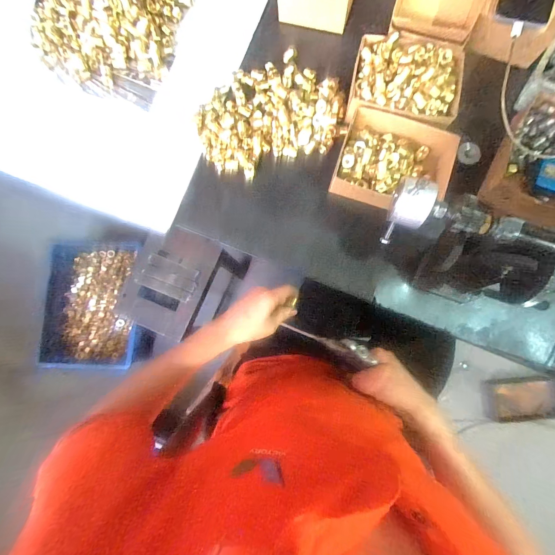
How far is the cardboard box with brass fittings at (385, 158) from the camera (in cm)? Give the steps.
Edge pixels: (340, 148), (449, 182)
Actual size ≈ 17.2 cm
Apparent size = √((449 - 340)² + (182 - 148)²) = 114 px
Focal length ≈ 280 px
Distance from the camera = focal length × actual size / apparent size = 280 × 17.2 / 114 = 42.2 cm
